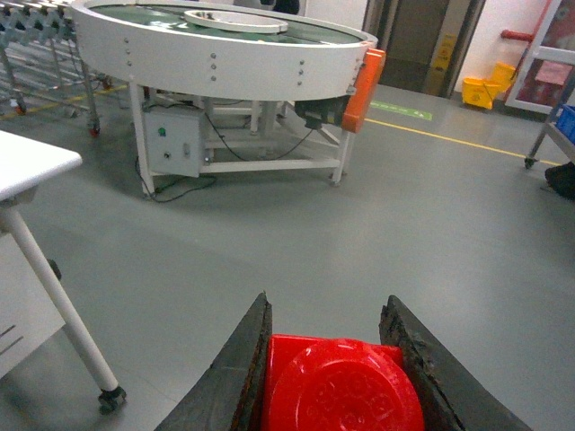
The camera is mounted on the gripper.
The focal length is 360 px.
What's the depth of the red block at (337, 387) in this frame?

It's roughly 0.067 m from the lens.

i need the depth for point (181, 27)

Close to 1.844 m.

What distance separates the red block at (337, 387) from point (181, 27)?

Approximately 2.143 m.

Point (317, 386) — depth?

Around 0.067 m.

Estimate the distance between the camera and point (399, 314).

About 0.086 m.

By how much does the camera's distance to point (290, 83) exceed its distance to point (377, 415)?

1.542 m behind.

